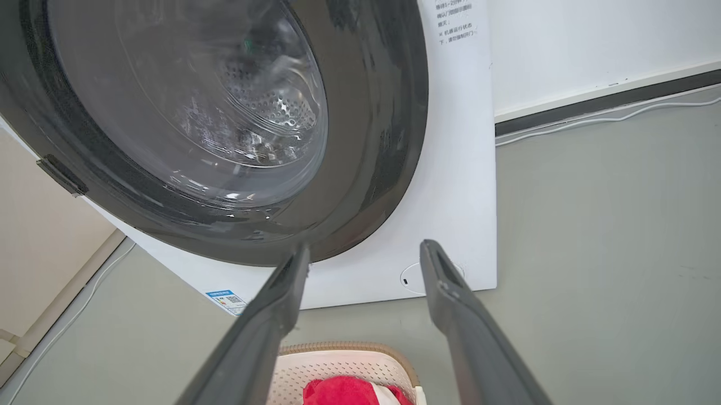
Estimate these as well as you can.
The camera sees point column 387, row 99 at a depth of 24.8 cm.
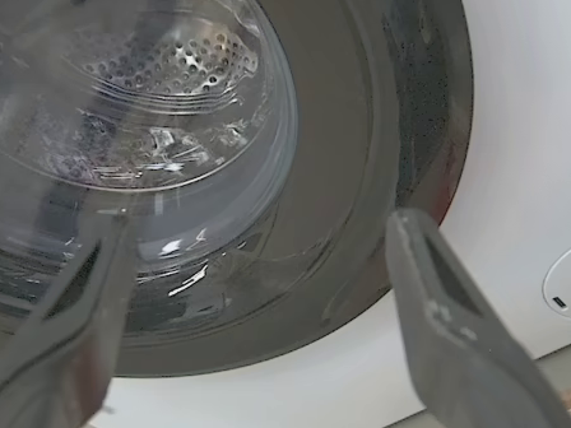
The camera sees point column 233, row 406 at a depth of 60.8 cm.
